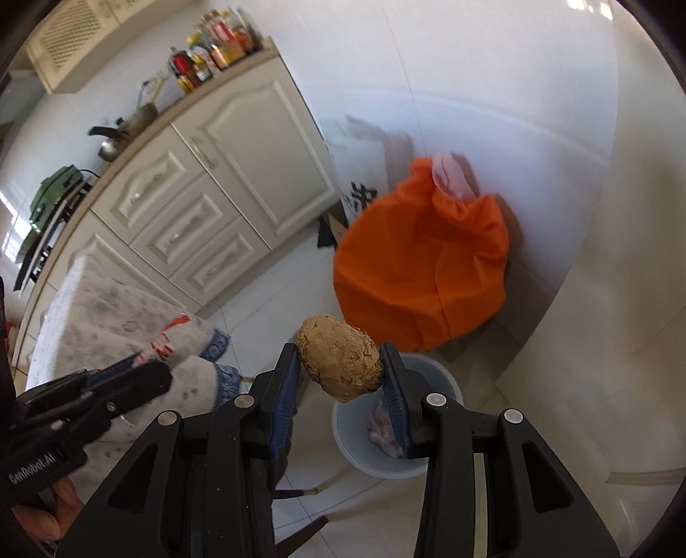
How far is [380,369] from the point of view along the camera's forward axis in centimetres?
10.1

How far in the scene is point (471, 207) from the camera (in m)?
0.377

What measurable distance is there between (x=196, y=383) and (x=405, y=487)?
61.5 cm

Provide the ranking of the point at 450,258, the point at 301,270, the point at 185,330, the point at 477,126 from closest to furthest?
the point at 477,126 < the point at 185,330 < the point at 450,258 < the point at 301,270

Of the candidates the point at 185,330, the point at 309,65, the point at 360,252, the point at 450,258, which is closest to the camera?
the point at 185,330

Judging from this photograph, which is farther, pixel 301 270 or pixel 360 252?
pixel 301 270

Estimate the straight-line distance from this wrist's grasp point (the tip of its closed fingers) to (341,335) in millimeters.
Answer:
28

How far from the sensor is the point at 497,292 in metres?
0.370

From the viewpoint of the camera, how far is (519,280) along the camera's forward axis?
46.2 centimetres

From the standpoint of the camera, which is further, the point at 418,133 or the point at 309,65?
the point at 309,65

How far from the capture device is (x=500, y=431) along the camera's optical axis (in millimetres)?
57

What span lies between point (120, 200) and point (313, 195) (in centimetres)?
74.9

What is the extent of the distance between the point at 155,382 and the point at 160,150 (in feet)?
2.754

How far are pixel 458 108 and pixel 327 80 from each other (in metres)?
0.411

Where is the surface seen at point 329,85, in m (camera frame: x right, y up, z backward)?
(-0.019, 0.528, -0.571)

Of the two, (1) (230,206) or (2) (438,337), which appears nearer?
(2) (438,337)

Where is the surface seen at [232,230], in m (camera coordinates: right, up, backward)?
(-0.397, 0.195, -0.944)

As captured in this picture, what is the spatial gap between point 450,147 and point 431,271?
0.777 ft

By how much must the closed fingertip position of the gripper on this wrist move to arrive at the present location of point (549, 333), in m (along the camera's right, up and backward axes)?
(0.290, -0.035, -0.142)

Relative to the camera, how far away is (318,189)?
1032 mm

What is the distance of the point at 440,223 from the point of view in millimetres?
445

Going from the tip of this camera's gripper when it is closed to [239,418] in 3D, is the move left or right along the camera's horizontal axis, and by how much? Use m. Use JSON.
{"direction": "left", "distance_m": 0.028}

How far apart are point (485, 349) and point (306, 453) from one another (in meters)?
0.614

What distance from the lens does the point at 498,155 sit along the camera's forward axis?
31.9 centimetres

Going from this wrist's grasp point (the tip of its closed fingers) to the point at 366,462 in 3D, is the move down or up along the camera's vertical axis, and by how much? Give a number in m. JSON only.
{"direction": "down", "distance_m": 0.304}

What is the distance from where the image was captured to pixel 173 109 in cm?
56.4

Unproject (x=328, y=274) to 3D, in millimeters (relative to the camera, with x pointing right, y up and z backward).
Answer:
(-31, 26, -1019)
